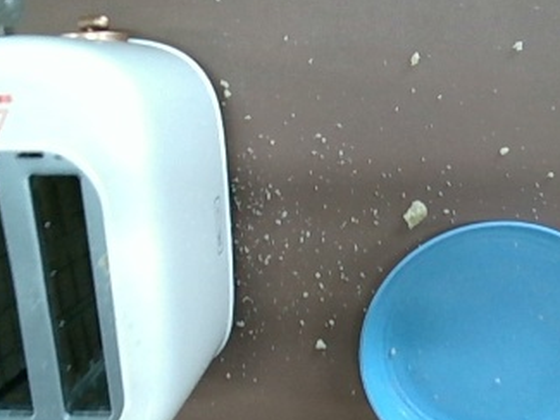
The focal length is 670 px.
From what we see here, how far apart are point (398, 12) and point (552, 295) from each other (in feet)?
0.73

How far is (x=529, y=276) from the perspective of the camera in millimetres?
454

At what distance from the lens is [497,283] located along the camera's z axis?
459mm

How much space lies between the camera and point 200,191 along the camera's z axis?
407 mm

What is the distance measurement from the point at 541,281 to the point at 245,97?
0.798 ft

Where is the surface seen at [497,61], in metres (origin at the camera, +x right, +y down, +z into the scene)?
(0.144, -0.099, 0.438)

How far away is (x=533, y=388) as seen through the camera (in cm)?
47.3

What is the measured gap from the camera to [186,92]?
41.0 centimetres

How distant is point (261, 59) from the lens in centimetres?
46.2

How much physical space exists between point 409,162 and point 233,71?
0.13 metres

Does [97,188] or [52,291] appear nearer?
[97,188]

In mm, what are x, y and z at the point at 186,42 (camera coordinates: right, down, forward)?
(-60, -110, 467)

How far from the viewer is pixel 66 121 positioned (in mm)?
320

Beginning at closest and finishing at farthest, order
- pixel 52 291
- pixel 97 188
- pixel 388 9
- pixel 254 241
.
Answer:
pixel 97 188, pixel 52 291, pixel 388 9, pixel 254 241

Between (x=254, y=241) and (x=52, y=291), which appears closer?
(x=52, y=291)

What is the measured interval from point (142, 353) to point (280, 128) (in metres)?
0.20

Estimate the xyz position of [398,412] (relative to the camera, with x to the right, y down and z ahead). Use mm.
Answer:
(89, 152, 484)

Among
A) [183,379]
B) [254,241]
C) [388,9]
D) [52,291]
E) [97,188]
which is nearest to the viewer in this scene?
[97,188]

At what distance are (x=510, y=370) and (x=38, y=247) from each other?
0.33 meters

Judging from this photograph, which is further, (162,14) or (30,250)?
(162,14)

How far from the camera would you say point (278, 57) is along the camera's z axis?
1.509 feet

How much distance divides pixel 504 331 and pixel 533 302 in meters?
0.03

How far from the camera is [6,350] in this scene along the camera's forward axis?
376 mm
